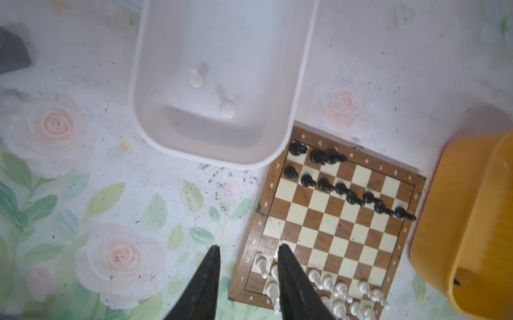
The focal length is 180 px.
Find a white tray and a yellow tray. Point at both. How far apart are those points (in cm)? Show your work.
White tray: at (243, 40), depth ~ 24.1 cm
Yellow tray: at (462, 244), depth ~ 22.8 cm
Difference in the image plane ~ 37.3 cm
Depth difference = 24.1 - 22.8 = 1.3 cm
Straight-line distance = sqrt(difference in the image plane**2 + depth difference**2) = sqrt(37.3**2 + 1.3**2) = 37.3 cm
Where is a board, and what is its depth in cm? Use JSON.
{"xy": [344, 240], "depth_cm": 26.3}
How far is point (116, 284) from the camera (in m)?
0.242
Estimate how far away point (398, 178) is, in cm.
26.9
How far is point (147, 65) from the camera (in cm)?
18.2
